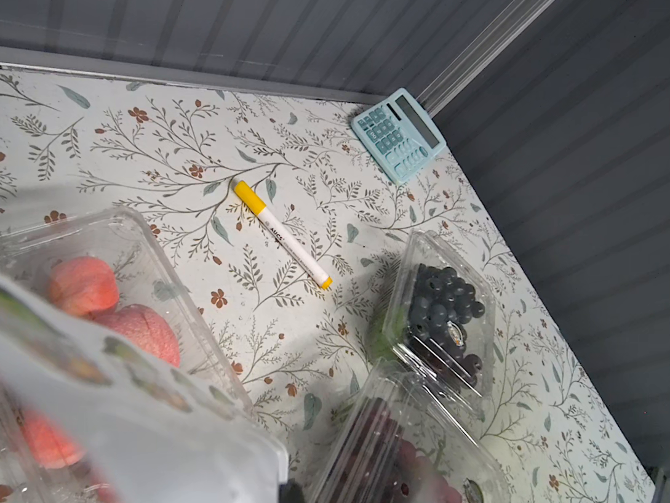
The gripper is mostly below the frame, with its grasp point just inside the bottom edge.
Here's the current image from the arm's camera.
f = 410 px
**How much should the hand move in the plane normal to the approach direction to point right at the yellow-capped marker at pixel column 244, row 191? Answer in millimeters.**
31 millimeters left / 40 millimeters down

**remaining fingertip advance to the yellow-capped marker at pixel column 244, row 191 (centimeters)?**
35.8 centimeters

